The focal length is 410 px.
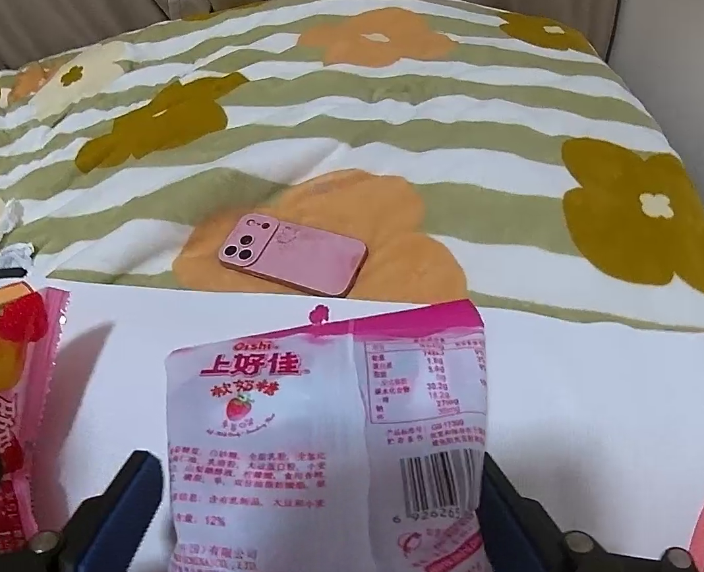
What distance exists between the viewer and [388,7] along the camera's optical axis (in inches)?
26.06

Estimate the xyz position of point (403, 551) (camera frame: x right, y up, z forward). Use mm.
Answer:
(11, -47, 61)

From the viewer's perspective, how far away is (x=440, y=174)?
0.409m

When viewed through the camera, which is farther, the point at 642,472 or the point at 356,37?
the point at 356,37

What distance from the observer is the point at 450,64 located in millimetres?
547

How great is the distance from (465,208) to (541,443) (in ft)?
1.010

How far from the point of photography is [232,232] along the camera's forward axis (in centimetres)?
39.8

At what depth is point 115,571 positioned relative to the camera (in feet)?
0.189

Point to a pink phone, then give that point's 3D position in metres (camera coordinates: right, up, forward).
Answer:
[294,254], at (-0.053, 0.030, 0.376)

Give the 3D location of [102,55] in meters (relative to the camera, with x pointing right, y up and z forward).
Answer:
(-0.532, 0.556, 0.679)

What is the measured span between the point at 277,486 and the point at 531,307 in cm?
30.3

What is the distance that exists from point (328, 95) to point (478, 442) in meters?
0.521

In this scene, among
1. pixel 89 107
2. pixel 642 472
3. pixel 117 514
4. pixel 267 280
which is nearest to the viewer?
pixel 117 514

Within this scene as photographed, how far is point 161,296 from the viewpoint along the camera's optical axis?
0.470 ft

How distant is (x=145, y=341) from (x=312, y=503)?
0.303 ft

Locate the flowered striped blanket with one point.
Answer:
[373,116]

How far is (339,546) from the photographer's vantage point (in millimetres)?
61

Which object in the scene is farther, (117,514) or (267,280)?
(267,280)

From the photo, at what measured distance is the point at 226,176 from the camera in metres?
0.416
